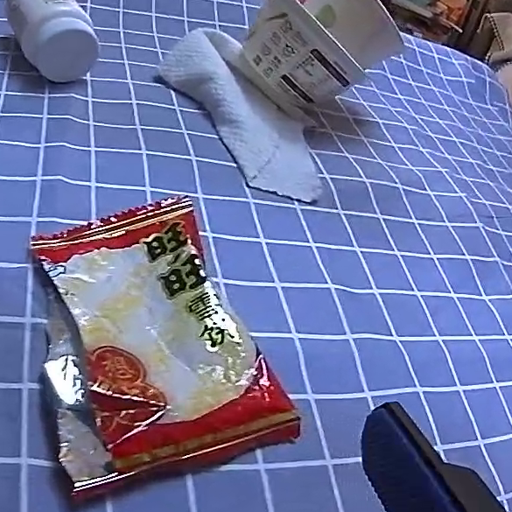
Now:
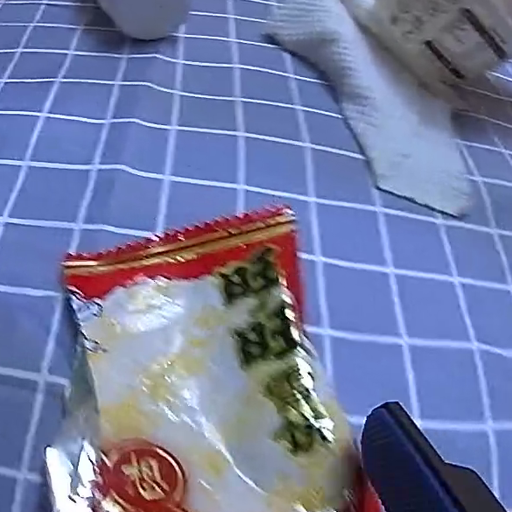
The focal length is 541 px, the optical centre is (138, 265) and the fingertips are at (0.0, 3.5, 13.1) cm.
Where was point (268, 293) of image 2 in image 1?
[180, 250]
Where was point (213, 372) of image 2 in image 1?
[149, 304]
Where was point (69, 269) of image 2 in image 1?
[35, 245]
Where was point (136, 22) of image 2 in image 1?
[55, 68]
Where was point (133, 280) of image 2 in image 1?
[84, 250]
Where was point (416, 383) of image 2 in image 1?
[289, 310]
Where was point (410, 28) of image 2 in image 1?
[270, 66]
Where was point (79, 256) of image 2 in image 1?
[40, 237]
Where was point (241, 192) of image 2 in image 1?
[148, 193]
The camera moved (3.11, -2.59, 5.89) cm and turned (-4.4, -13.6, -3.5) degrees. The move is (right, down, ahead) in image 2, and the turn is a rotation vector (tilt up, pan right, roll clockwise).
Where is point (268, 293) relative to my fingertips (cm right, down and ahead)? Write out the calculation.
Match in image 1: (180, 250)
Lens distortion: small
Corrected for the turn = (180, 250) rotated by (4.4, 13.6, 3.5) degrees = (317, 213)
Parallax in y = 213 − 293 = -80 px
Pixels from centre = 213 − 265 = -52 px
Depth = (focal length × move down − pixels from centre × move ahead) / parallax = (541 × (-2.59) − (-52) × 5.89) / (-80) = (-1401.19 − (-306.28)) / (-80) = -1094.91 / (-80) = 13.7 cm
Right of the camera = (x − centre x) × depth / focal length = (268 − 138) × 13.7 / 541 = 3.3 cm
Down from the camera = (y − centre y) × depth / focal length = (293 − 265) × 13.7 / 541 = 0.7 cm
From the fingertips = (right, down, depth) − fingertips = (3.3, 0.7, 13.7) − (0.0, 3.5, 13.1) = (3.3, -2.8, 0.6) cm
Would closing now pinch that exact spot? no
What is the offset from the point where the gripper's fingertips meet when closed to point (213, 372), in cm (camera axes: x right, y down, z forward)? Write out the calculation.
Match in image 1: (149, 304)
Lens distortion: small
Corrected for the turn = (149, 304) rotated by (4.4, 13.6, 3.5) degrees = (279, 267)
Parallax in y = 267 − 372 = -105 px
Pixels from centre = 267 − 265 = 2 px
Depth = (focal length × move down − pixels from centre × move ahead) / parallax = (541 × (-2.59) − 2 × 5.89) / (-105) = (-1401.19 − 11.78) / (-105) = -1412.97 / (-105) = 13.5 cm
Right of the camera = (x − centre x) × depth / focal length = (213 − 138) × 13.5 / 541 = 1.9 cm
Down from the camera = (y − centre y) × depth / focal length = (372 − 265) × 13.5 / 541 = 2.7 cm
From the fingertips = (right, down, depth) − fingertips = (1.9, 2.7, 13.5) − (0.0, 3.5, 13.1) = (1.9, -0.8, 0.4) cm
Would closing now pinch that exact spot? maybe
